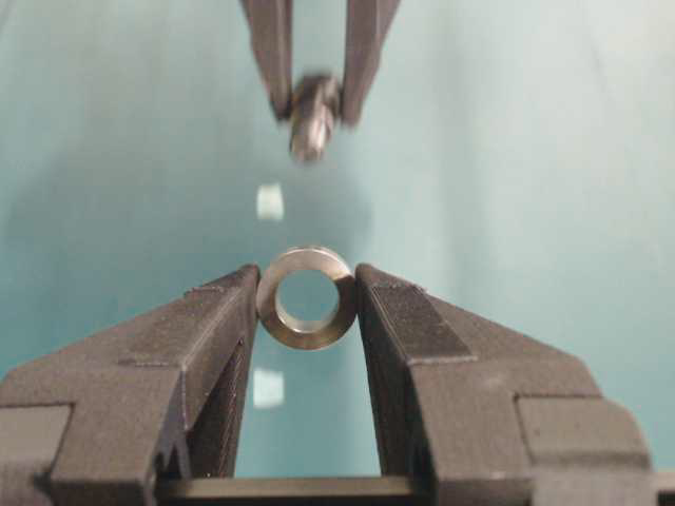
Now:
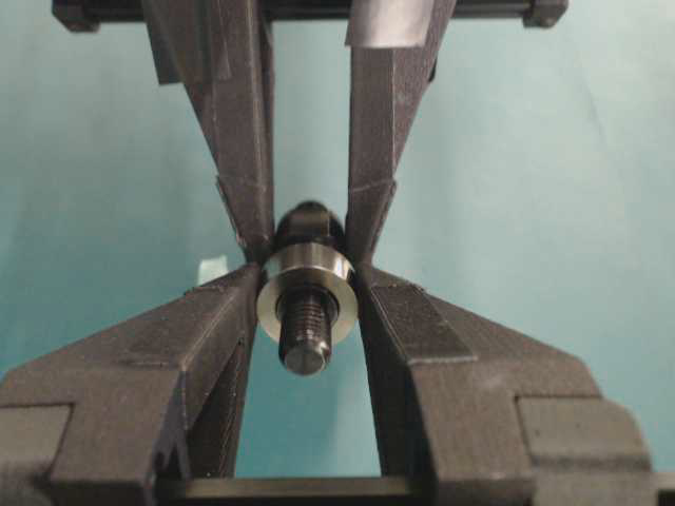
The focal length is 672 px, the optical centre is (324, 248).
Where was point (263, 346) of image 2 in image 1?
hidden
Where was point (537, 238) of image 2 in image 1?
[528, 171]
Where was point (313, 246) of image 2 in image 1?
moved
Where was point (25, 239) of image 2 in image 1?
[98, 169]
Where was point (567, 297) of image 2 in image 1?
[553, 218]
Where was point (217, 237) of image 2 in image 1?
[256, 168]
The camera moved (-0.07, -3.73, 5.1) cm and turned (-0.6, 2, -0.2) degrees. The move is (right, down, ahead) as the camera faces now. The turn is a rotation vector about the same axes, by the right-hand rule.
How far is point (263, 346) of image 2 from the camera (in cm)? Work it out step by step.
Same point in image 1: hidden, so can't triangulate
Depth ≈ 25.6 cm
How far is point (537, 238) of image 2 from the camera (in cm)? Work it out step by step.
Same point in image 1: (528, 171)
Lens distortion: small
Corrected for the turn = (528, 171) rotated by (0.6, -2, 0.2) degrees = (503, 165)
Shift in y = 165 − 238 = -73 px
Pixels from centre = 165 − 248 = -83 px
Depth = (focal length × move down − pixels from centre × move ahead) / shift = (672 × (-3.73) − (-83) × 5.1) / (-73) = (-2506.56 − (-423.3)) / (-73) = -2083.26 / (-73) = 28.5 cm
